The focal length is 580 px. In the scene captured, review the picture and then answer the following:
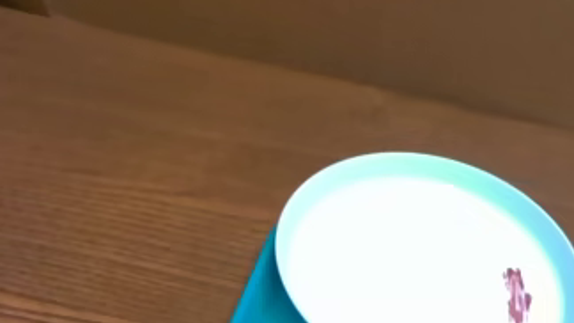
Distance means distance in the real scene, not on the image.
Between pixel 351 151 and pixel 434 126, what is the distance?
0.106 metres

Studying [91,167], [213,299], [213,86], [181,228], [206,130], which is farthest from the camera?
[213,86]

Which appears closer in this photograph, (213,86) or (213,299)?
(213,299)

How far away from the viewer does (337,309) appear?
0.318 m

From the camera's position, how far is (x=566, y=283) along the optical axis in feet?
1.064

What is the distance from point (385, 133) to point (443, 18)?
141 mm

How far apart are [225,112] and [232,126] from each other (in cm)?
2.7

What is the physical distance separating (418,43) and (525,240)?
284 mm

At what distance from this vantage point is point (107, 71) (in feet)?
1.873

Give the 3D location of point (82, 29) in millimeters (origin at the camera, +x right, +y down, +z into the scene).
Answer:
(-209, -138, 653)

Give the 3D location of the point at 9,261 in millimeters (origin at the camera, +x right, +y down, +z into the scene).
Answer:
(-148, 55, 348)

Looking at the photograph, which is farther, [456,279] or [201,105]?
[201,105]

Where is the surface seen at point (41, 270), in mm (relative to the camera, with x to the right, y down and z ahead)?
(-131, 60, 344)

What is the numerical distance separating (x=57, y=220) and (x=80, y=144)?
9.4cm

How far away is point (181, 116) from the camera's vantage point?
0.511 metres

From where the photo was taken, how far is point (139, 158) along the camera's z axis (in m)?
0.450

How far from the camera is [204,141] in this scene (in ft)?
1.572

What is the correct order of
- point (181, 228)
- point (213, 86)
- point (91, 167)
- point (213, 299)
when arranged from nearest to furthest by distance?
point (213, 299) < point (181, 228) < point (91, 167) < point (213, 86)

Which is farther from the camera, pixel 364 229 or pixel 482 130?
pixel 482 130

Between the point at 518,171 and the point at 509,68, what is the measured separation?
5.21 inches

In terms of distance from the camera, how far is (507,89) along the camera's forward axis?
57.5 centimetres

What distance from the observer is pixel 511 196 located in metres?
0.373

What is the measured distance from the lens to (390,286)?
0.338 meters
